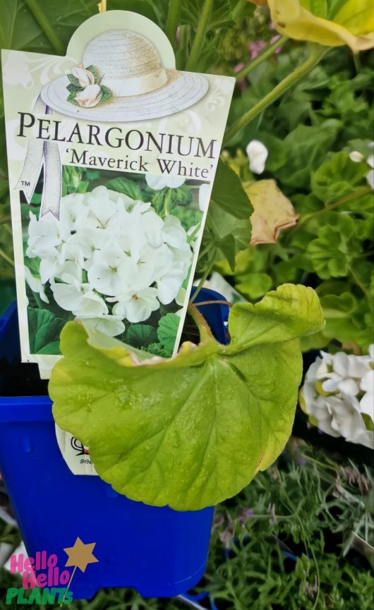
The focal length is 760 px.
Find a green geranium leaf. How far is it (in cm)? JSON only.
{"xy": [187, 403], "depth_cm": 23.4}
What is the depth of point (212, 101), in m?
0.233
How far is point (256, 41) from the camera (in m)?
0.293
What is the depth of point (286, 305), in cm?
23.0
